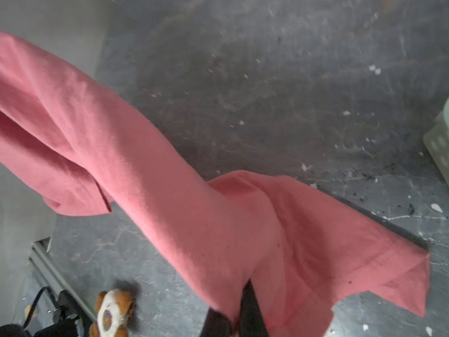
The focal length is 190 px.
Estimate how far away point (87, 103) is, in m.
0.15
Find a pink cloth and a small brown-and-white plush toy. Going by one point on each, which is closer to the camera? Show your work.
Pink cloth: pixel (329, 240), depth ≈ 21.1 cm
Small brown-and-white plush toy: pixel (114, 306), depth ≈ 32.6 cm
Depths: 21.1 < 32.6
Closer to the camera: pink cloth
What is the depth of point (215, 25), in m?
0.34
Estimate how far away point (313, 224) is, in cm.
21.9
